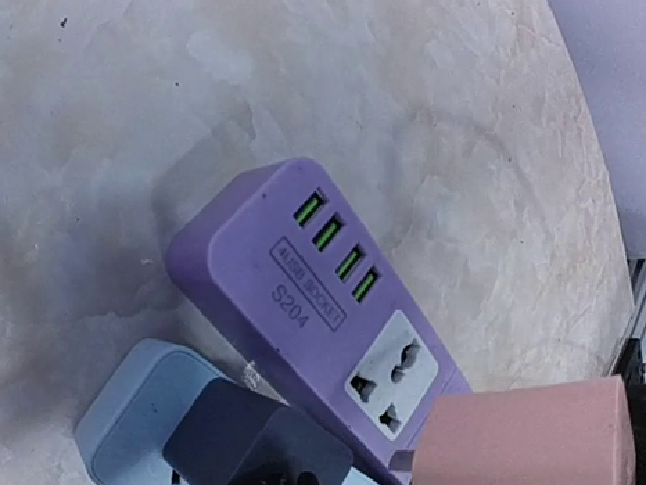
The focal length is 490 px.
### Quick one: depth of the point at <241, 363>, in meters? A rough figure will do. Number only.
0.16

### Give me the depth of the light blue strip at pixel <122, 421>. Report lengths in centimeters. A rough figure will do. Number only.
11

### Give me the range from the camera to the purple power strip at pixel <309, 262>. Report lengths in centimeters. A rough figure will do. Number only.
14

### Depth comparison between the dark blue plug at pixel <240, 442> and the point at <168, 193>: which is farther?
point at <168, 193>

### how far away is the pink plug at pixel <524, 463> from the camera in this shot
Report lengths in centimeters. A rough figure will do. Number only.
8

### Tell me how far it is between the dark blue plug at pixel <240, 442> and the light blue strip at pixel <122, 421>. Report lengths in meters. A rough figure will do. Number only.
0.03

